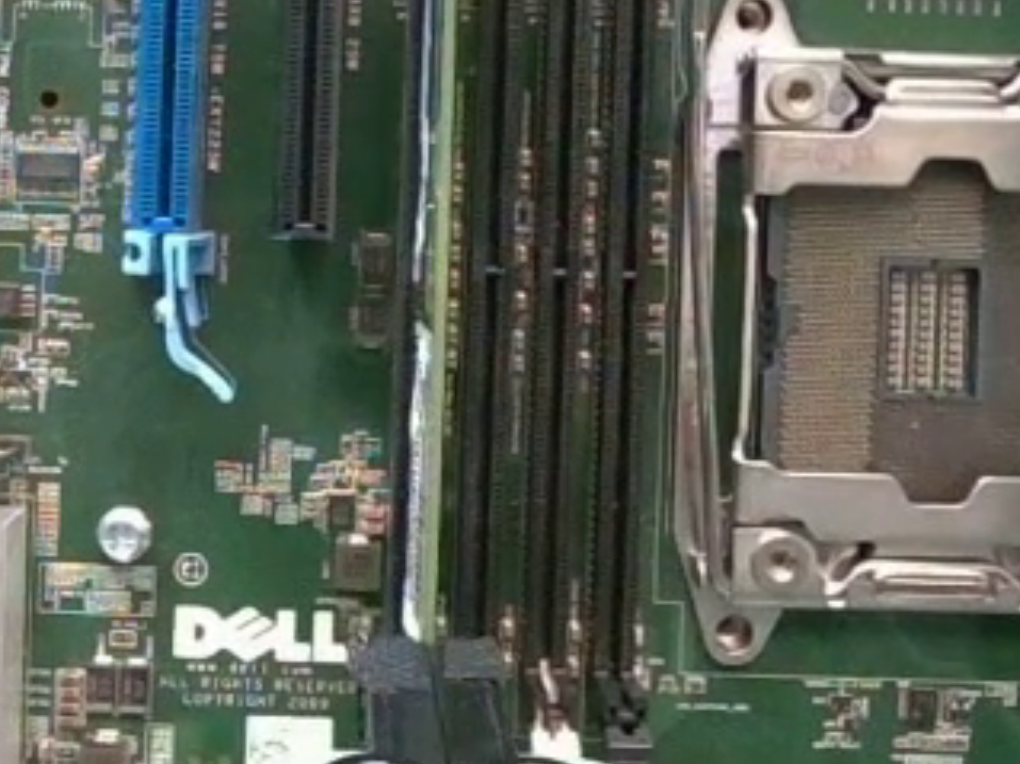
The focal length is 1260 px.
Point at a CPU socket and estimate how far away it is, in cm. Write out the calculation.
Position in the image: (938, 378)
Opposite edges: (941, 608), (956, 55)
Apparent size = √((956 - 941)² + (608 - 55)²) = 553 px
Real size ≈ 8.4 cm
Distance = focal length × real size / apparent size = 1260 × 8.4 / 553 = 19.1 cm
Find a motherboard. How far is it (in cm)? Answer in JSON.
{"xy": [257, 52], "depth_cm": 19.6}
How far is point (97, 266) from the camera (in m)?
0.195
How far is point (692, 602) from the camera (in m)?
0.193
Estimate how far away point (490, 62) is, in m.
0.194
